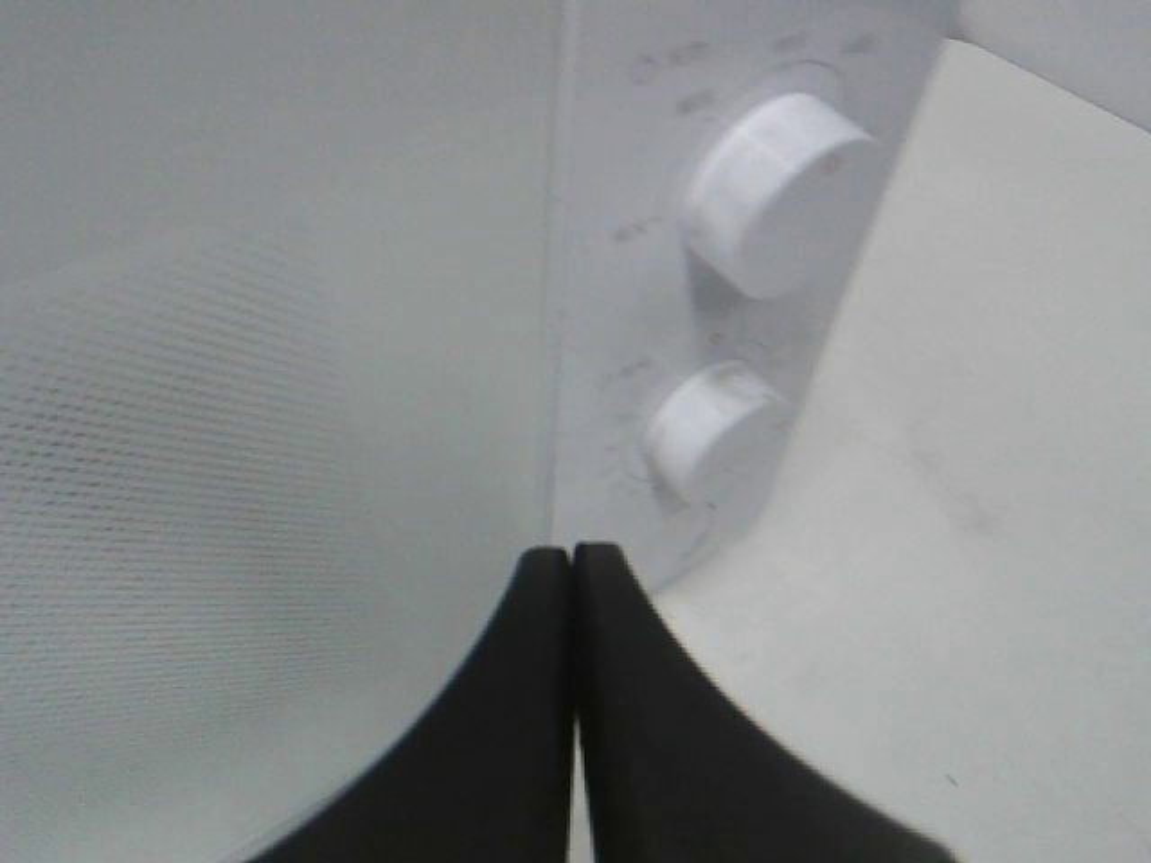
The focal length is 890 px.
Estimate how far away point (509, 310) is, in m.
0.189
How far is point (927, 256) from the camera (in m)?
0.462
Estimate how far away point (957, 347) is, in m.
0.416
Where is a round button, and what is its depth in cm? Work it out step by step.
Pixel: (716, 427)
Opposite edges: (664, 482), (764, 381)
Apparent size = √((764 - 664)² + (482 - 381)²) = 142 px
True size ≈ 4.1 cm
Depth = focal length × true size / apparent size = 890 × 4.1 / 142 = 25.7 cm
